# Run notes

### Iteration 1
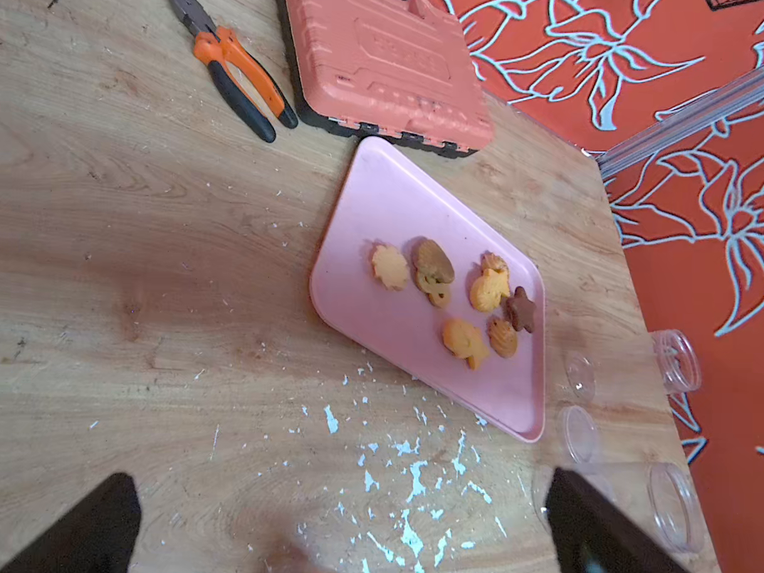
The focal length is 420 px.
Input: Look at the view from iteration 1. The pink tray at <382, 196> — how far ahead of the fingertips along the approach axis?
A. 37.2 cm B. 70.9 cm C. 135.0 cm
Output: A
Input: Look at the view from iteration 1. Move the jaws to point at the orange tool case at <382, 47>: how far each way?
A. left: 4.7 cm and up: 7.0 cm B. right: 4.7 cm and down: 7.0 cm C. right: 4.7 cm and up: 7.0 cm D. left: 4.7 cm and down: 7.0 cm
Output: C

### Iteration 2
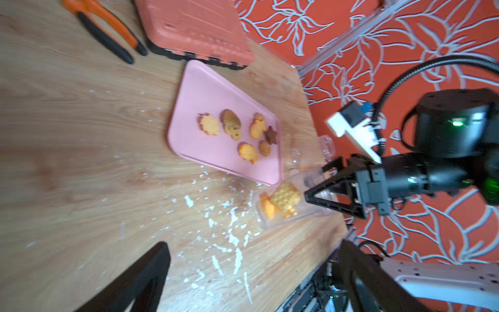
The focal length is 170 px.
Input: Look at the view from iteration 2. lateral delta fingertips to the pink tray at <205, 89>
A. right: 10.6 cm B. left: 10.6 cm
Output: B
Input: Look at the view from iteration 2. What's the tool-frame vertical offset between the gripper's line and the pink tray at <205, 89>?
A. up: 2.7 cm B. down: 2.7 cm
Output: A
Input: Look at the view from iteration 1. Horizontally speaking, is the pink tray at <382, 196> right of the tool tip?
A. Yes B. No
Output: A
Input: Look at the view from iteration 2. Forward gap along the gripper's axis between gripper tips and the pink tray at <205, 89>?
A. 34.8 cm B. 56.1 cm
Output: A
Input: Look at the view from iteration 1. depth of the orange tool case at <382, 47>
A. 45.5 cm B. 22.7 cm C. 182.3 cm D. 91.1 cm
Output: A
